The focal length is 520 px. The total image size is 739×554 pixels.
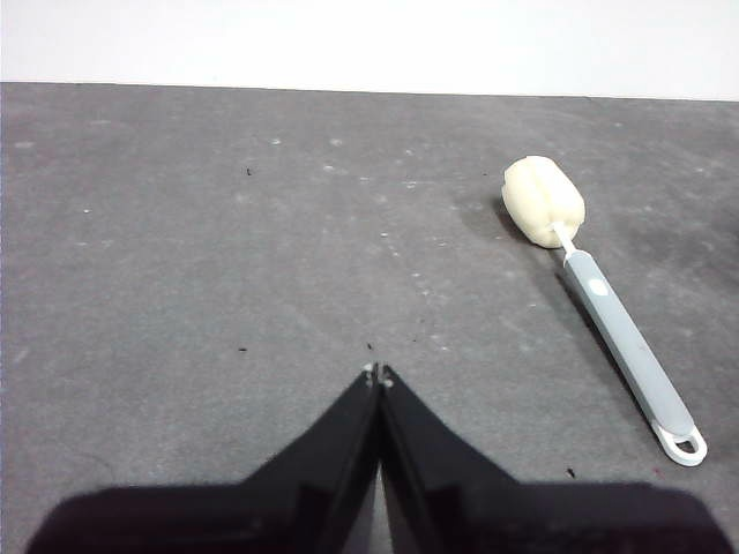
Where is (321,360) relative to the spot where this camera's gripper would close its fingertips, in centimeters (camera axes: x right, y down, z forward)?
(-3.2, 2.0, 16.6)

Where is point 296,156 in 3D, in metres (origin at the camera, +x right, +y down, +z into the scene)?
(-0.085, -0.126, 0.542)

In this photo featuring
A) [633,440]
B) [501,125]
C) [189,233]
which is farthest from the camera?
[501,125]

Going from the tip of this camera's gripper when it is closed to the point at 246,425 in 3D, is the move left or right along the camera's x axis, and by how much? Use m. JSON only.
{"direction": "left", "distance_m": 0.065}

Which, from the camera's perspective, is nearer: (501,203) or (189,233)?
(189,233)

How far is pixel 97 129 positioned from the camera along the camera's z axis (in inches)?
21.84

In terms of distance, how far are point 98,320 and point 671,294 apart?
38.7cm

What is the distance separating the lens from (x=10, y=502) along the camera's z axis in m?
0.217

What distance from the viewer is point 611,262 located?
1.370ft

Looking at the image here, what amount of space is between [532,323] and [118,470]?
0.813 feet

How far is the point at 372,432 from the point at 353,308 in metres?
0.230

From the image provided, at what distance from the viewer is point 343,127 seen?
62.8 centimetres

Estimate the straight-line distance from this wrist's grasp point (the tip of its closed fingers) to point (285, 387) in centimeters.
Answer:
15.9

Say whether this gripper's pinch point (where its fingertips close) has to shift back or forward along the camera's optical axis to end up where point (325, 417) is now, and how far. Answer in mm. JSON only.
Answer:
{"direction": "back", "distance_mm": 31}

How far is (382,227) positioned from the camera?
434 millimetres

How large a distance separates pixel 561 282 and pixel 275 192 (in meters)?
0.255

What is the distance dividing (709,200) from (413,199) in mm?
308

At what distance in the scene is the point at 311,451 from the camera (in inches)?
3.46

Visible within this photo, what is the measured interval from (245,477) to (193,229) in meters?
0.230

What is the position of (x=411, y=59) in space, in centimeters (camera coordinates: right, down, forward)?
(4.7, -31.0, 74.6)

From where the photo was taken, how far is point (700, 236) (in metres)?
0.470

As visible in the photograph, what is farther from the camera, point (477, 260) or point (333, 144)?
point (333, 144)

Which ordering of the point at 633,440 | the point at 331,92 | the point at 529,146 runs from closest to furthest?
the point at 633,440, the point at 529,146, the point at 331,92

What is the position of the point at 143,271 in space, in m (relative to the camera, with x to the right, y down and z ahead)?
(-0.158, -0.004, 0.356)

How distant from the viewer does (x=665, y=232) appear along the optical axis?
46.9 cm

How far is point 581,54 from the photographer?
2.579 feet

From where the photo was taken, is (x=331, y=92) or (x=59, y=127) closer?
(x=59, y=127)
